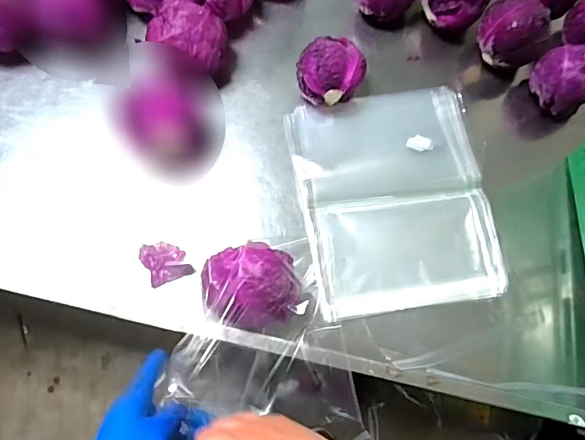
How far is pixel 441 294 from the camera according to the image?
0.641 m

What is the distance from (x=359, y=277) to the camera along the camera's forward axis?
2.137 ft

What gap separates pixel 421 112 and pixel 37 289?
62.5 cm

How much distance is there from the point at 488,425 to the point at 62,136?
4.353 feet

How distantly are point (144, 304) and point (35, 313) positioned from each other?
35.60 inches

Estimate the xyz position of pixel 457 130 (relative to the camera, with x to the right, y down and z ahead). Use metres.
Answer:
(0.261, -0.142, 0.716)

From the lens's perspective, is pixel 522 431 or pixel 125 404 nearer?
pixel 125 404

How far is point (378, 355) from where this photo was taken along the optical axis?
0.610m

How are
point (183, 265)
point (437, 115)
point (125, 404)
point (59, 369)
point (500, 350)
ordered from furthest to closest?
point (59, 369) > point (500, 350) > point (437, 115) > point (183, 265) > point (125, 404)

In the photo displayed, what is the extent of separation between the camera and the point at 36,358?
1.284m

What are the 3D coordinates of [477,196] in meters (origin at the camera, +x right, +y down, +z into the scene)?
(0.277, -0.034, 0.678)

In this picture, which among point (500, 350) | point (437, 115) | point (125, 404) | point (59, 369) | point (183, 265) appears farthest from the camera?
point (59, 369)

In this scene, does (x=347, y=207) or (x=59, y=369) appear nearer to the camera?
(x=347, y=207)

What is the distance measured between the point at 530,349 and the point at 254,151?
58.2 centimetres

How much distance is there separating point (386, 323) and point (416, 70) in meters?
0.429

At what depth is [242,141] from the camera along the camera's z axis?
0.713m

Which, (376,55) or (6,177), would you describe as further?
(376,55)

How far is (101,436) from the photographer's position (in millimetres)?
364

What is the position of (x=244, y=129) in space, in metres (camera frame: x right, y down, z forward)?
(-0.076, -0.144, 0.713)

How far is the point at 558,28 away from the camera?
766 mm

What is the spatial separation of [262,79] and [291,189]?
7.62 inches

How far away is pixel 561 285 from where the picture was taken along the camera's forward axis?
699 millimetres

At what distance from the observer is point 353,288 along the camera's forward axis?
0.643 metres
